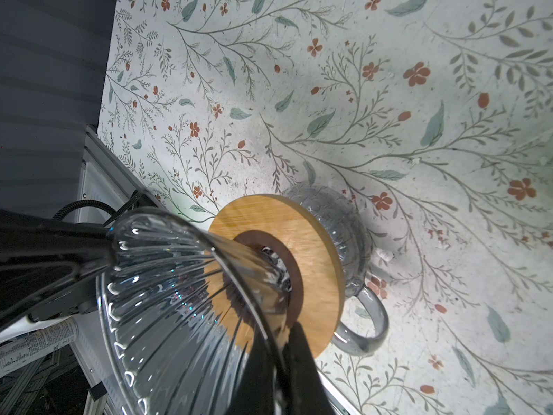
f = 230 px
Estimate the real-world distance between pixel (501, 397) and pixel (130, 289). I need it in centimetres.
26.7
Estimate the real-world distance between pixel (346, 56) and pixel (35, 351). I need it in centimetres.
82.7
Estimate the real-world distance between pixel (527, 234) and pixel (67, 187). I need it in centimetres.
70.8
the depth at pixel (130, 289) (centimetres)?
11.9
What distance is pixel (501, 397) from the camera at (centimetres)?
17.5
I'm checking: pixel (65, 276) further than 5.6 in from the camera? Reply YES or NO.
NO
